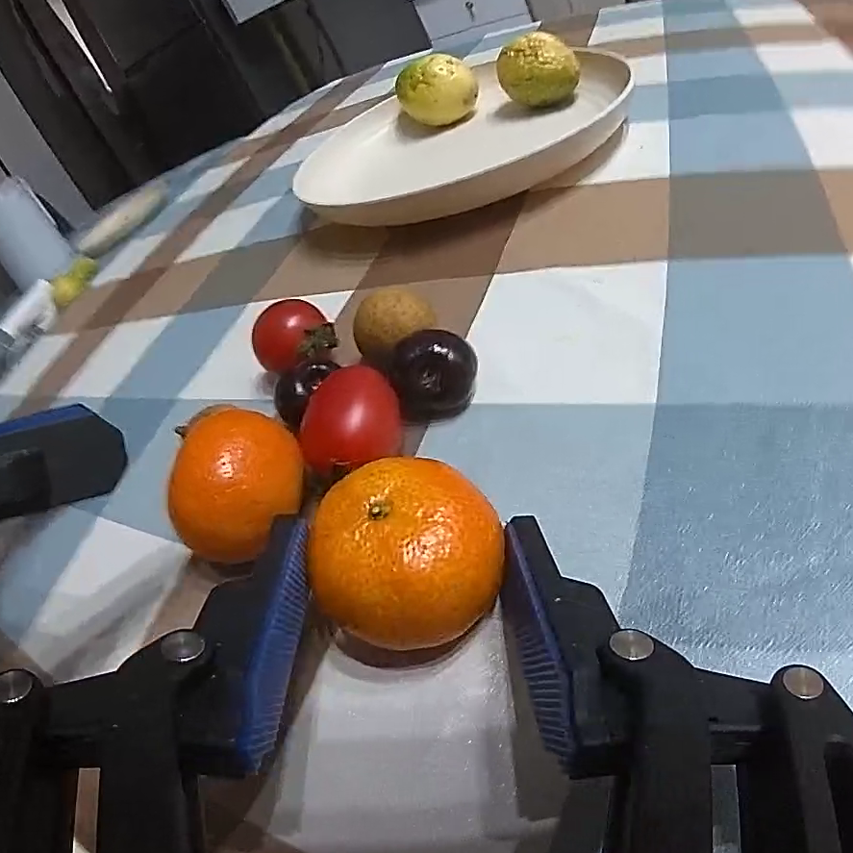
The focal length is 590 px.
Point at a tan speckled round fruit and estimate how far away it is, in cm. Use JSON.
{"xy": [394, 313], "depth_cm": 18.4}
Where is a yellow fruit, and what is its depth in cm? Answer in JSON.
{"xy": [437, 87], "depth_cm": 32.5}
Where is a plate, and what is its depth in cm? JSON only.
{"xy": [384, 169], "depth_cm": 33.8}
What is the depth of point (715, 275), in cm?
17.0
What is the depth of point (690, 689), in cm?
6.5
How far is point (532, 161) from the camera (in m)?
0.221
